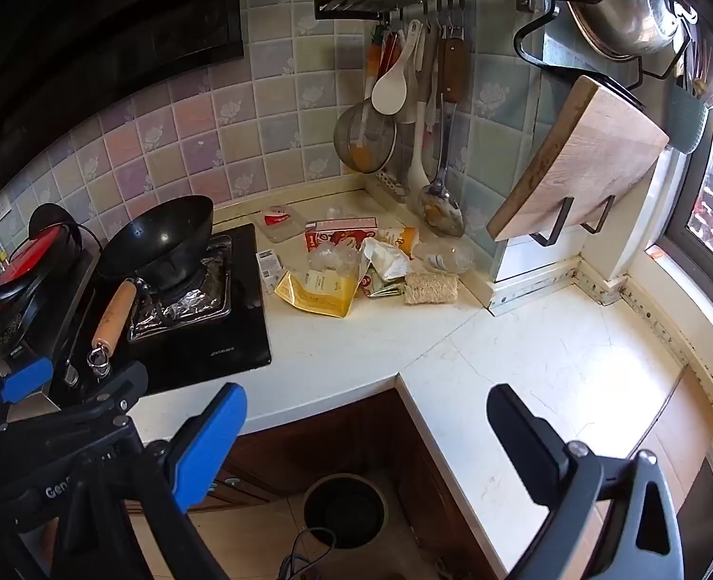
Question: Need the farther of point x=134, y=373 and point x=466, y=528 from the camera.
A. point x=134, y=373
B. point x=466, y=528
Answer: B.

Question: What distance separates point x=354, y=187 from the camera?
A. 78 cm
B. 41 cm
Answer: A.

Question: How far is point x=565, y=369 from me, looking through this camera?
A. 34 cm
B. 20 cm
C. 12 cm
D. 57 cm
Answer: A.

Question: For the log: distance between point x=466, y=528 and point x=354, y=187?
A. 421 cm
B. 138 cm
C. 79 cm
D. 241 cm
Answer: C.

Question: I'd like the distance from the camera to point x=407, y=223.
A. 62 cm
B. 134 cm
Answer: A.

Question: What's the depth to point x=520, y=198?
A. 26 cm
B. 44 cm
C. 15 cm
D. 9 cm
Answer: A.

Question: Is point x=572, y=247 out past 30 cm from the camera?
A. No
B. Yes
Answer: B.

